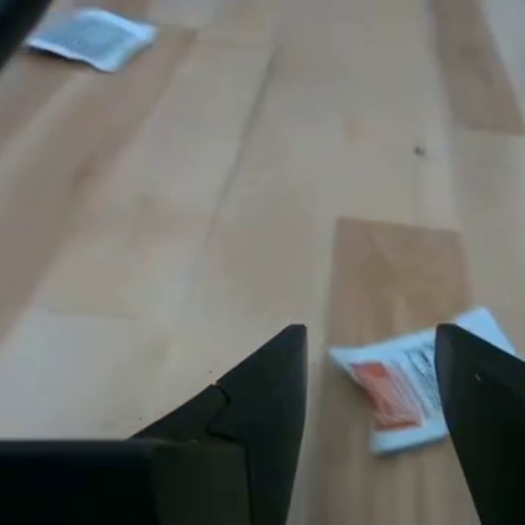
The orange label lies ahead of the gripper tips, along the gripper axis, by 1.8 cm.
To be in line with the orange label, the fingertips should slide 0.4 cm right.
